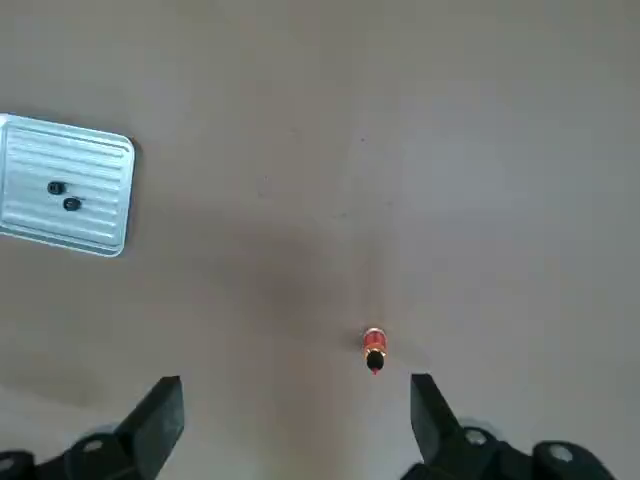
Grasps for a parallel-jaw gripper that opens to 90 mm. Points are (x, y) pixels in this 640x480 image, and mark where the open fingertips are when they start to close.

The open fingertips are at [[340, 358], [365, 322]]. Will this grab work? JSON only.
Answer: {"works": false, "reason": "misses"}

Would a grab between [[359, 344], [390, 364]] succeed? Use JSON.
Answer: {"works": true}

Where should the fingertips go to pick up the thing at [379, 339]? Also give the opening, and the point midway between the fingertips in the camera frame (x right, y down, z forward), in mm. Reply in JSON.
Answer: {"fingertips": [[359, 351], [391, 352]], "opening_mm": 44, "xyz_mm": [75, 155, 543]}

